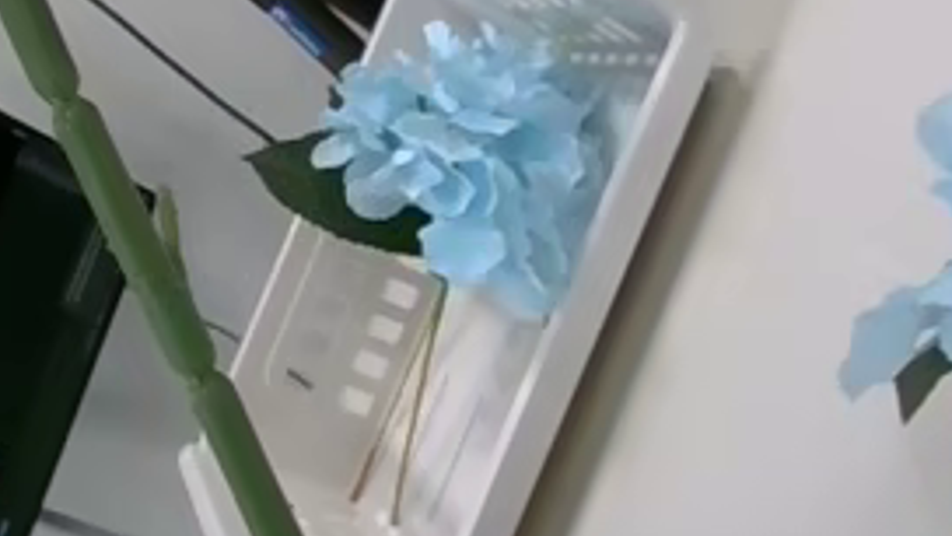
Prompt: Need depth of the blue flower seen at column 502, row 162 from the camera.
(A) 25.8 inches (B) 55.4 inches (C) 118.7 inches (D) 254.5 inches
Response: (A) 25.8 inches

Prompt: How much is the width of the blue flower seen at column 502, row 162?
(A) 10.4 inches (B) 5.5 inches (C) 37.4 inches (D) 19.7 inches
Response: (B) 5.5 inches

